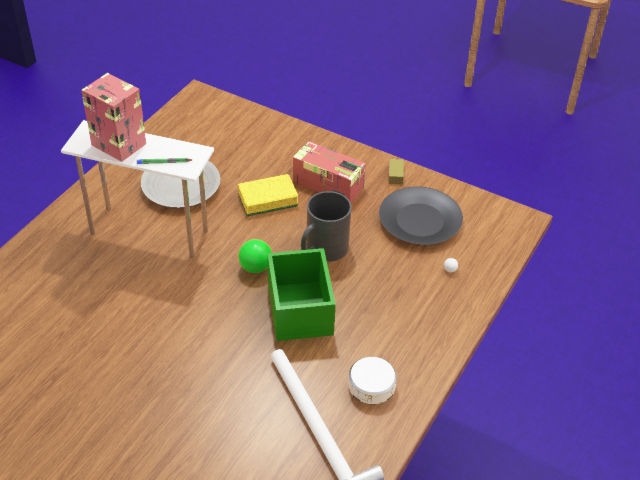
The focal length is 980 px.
camera to the ball located at <254, 256> distance pls
Roughly is fine. -> 190 centimetres.
camera to point <455, 98> distance pls
Roughly is fine. -> 355 centimetres.
camera to the bin located at <297, 288> distance pls
Roughly is fine. -> 192 centimetres.
camera to the box located at <114, 116> distance pls
Roughly is fine. -> 176 centimetres.
